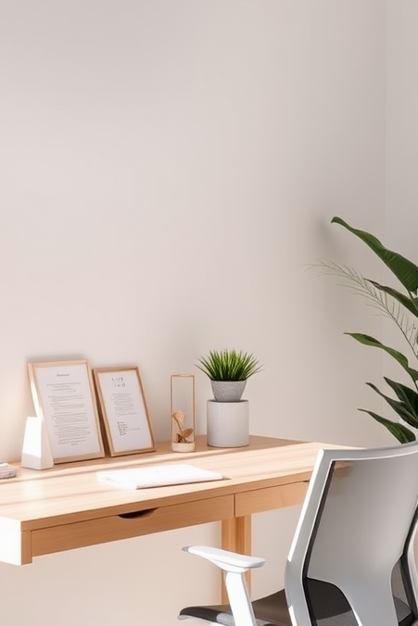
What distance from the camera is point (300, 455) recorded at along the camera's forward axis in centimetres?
339

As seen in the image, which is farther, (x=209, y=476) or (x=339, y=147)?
(x=339, y=147)

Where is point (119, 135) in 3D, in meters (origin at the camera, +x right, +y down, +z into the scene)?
(-0.26, -0.50, 3.45)

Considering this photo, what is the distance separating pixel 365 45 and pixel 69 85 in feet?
4.86

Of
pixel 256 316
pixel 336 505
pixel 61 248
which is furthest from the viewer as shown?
pixel 256 316

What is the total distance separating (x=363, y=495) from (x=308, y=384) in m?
1.51

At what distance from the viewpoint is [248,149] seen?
389 cm

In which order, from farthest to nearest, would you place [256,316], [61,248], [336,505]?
[256,316] → [61,248] → [336,505]

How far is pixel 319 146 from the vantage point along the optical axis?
4.18 m

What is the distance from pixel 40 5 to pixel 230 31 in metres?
0.77

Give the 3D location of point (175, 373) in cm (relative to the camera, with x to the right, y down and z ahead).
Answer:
(-10, 19, 365)

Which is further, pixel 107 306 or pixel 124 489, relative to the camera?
pixel 107 306

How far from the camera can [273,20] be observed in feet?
13.0

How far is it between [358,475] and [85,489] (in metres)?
0.64

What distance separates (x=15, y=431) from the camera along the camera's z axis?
317 centimetres

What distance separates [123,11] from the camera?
346cm

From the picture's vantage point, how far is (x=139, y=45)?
11.5ft

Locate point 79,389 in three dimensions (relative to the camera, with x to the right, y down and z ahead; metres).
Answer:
(-0.36, 0.21, 3.29)

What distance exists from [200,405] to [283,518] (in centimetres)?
56

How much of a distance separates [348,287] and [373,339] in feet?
0.98

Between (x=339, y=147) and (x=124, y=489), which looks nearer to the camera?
(x=124, y=489)

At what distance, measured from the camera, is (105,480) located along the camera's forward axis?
2.89m

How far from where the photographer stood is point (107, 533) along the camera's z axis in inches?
102
